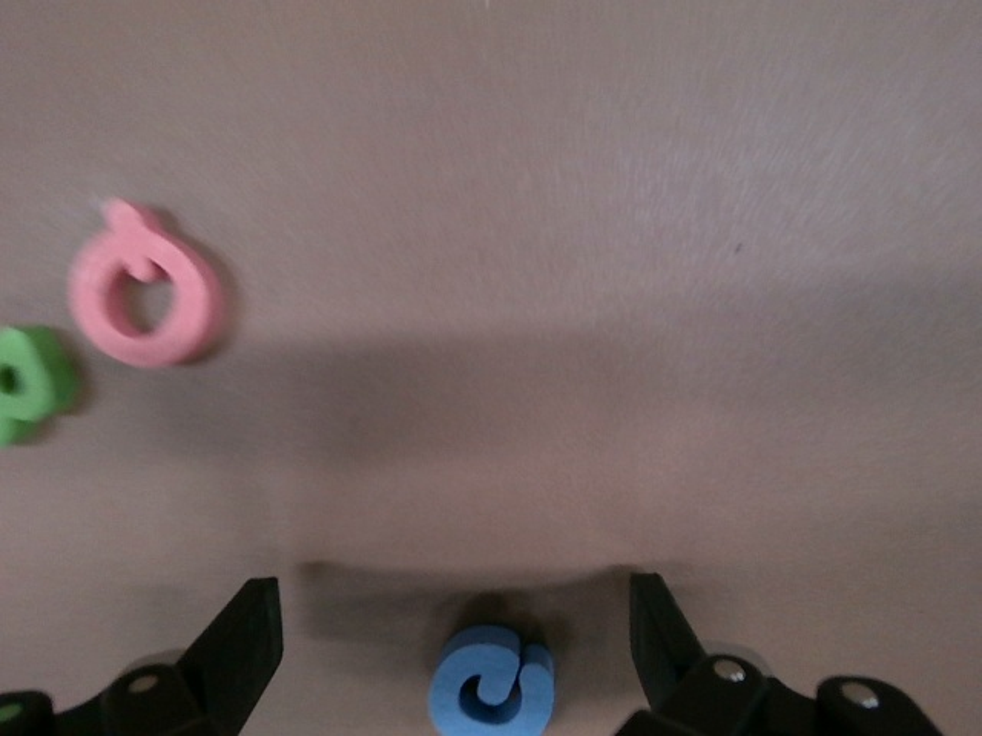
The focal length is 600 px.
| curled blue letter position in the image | (x=491, y=687) |
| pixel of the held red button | No held red button in this image. |
